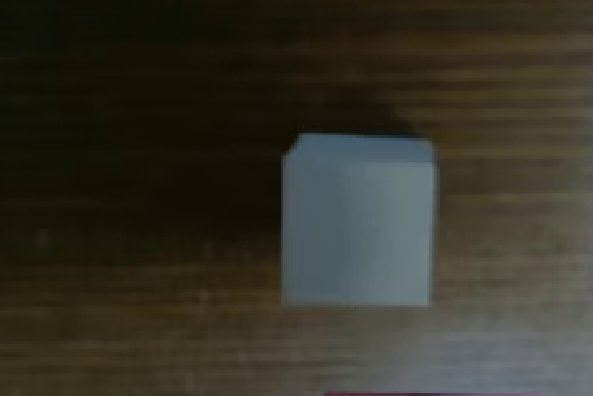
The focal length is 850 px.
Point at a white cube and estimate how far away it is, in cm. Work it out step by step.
Location: (355, 178)
Opposite edges: (282, 218), (433, 218)
Size in the image = 433 - 282 = 151 px
True size ~ 2.5 cm
Distance from the camera = focal length * true size / size in the image = 850 * 2.5 / 151 = 14.1 cm
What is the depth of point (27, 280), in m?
0.171
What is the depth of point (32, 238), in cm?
17.0
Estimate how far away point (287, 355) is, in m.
0.177
